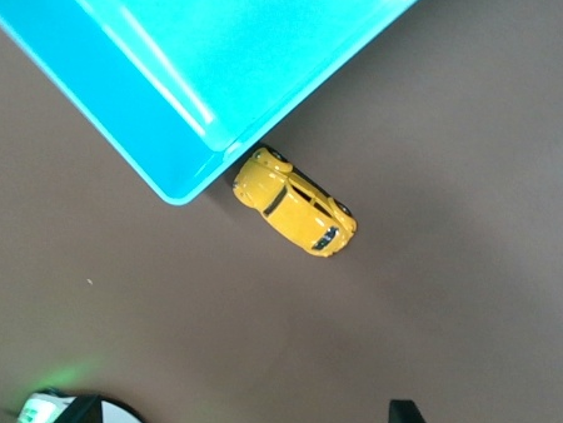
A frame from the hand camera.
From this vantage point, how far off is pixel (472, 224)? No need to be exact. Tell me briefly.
Along the camera's viewing axis, pixel (472, 224) is 40 cm out.

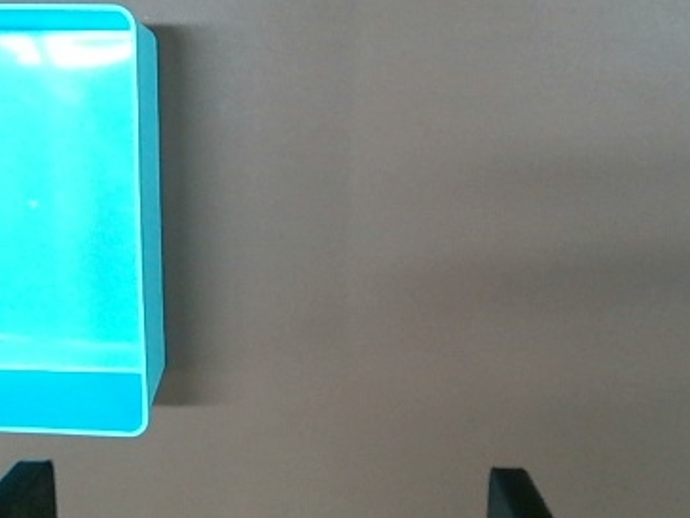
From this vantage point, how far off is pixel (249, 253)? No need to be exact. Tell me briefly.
Along the camera's viewing axis, pixel (249, 253) is 64 cm out.

